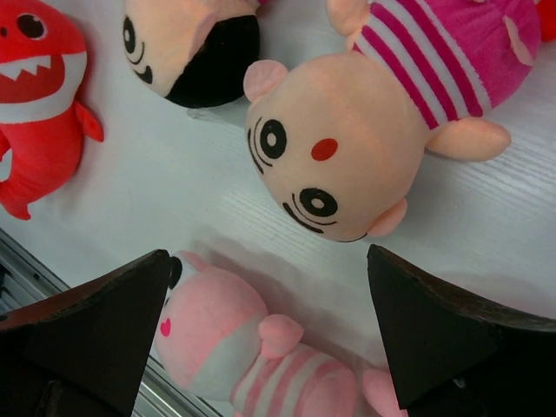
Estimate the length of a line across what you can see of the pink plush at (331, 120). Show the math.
Physical span ≈ 13.6 cm
Opposite edges: (246, 120), (486, 120)
Span in the image = 486 − 246 = 240 px
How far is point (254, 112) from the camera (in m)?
0.210
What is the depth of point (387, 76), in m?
0.176
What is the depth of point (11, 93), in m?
0.311
